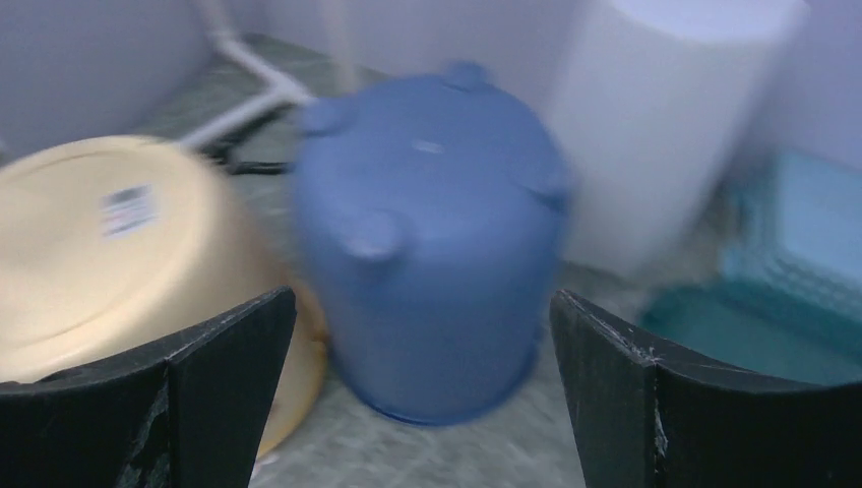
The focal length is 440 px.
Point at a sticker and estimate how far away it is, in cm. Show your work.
Position in the image: (127, 205)
Endpoints: (103, 217), (153, 204)
Span in the image = √((153 - 103)² + (217 - 204)²) = 52 px
Physical span ≈ 3.3 cm
Depth = focal length × physical span / span in the image = 440 × 3.3 / 52 = 27.9 cm
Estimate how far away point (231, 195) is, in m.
0.324
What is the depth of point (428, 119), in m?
0.303
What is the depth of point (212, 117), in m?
0.719
